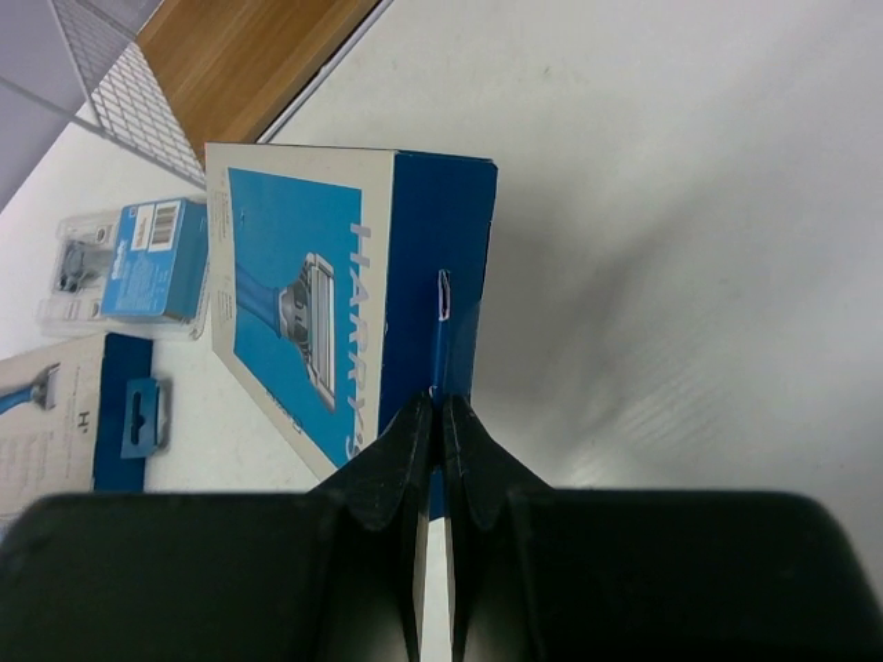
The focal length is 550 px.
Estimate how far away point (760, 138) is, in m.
0.21
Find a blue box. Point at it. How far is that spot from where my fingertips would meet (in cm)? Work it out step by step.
Where the fingertips would meet: at (428, 397), depth ≈ 14.9 cm
Blue box: at (160, 251), depth ≈ 34.8 cm
Ahead = object depth − fingertip depth = 34.8 − 14.9 = 19.9 cm
Right of the fingertips ≈ -17.6 cm
Down from the fingertips ≈ -6.9 cm
Distance = √(ahead² + right² + down²) = √(19.9² + (-17.6)² + (-6.9)²) = 27.4 cm
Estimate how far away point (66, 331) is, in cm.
41.2
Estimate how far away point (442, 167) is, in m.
0.12
